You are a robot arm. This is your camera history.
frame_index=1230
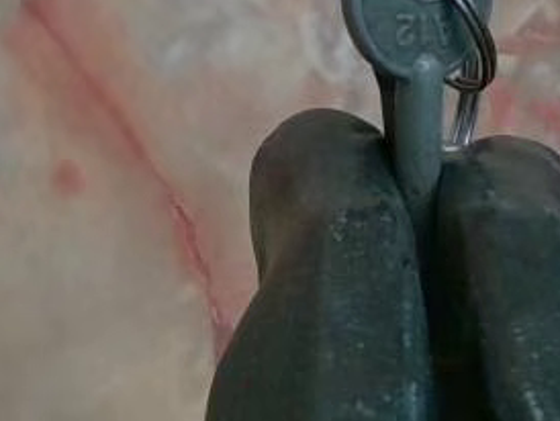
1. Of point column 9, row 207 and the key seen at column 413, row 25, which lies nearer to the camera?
The key seen at column 413, row 25 is in front.
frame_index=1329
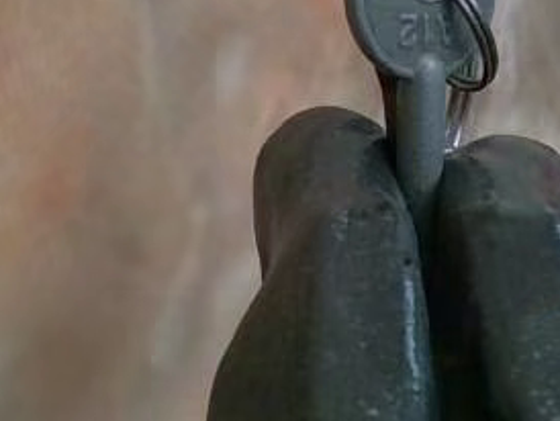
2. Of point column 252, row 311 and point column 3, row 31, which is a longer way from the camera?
Probably point column 3, row 31.
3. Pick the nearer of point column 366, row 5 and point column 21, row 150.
Point column 366, row 5, it seems.
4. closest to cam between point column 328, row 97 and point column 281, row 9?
The closer one is point column 281, row 9.
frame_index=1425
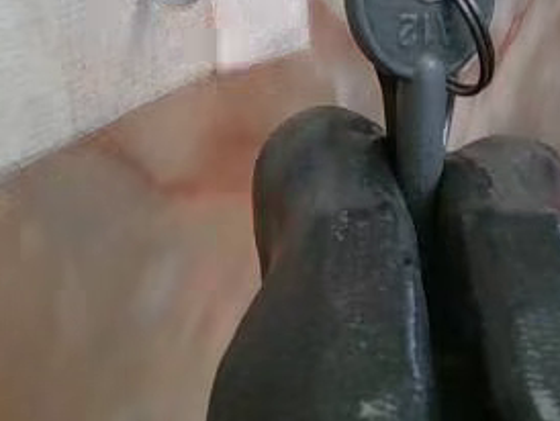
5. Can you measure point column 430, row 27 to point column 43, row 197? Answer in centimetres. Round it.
8 centimetres
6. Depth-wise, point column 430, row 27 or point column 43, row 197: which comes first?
The closer one is point column 430, row 27.
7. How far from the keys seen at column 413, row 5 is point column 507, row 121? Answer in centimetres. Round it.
Looks like 27 centimetres.
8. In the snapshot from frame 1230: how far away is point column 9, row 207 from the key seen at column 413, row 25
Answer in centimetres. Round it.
It comes to 20 centimetres.
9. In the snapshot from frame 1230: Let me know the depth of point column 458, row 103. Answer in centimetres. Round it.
Somewhere near 10 centimetres.
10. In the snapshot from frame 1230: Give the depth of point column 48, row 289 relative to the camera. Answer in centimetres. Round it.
28 centimetres or so.
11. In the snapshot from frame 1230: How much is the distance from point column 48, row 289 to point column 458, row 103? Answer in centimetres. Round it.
~21 centimetres
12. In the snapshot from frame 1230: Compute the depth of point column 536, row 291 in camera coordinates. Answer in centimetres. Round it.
I'd say 6 centimetres.
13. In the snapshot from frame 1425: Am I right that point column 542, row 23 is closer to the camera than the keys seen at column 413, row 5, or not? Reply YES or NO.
NO
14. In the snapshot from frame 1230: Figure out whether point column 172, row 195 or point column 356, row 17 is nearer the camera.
Point column 356, row 17 is nearer the lens.
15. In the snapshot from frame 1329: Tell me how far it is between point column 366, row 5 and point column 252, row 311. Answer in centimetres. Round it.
About 3 centimetres, straight-line.
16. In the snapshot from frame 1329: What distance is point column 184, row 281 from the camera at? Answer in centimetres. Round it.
Estimated at 15 centimetres.
